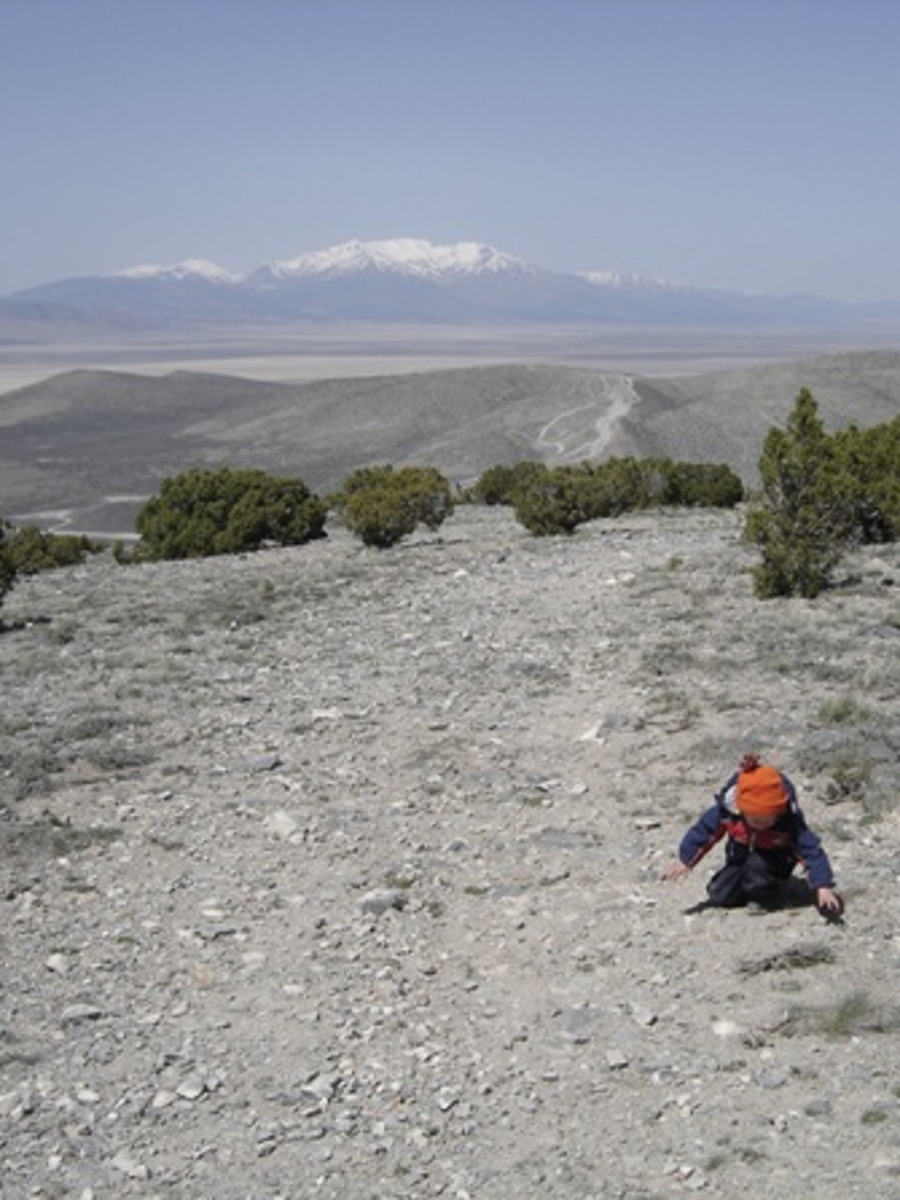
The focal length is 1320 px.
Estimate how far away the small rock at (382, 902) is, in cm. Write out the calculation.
Edges: (358, 906), (406, 896)
Real size ≈ 30.4 cm
Size in the image = sqrt((406 - 358)^2 + (906 - 896)^2) = 49 px
Distance = focal length * real size / size in the image = 1320 * 30.4 / 49 = 818.9 cm
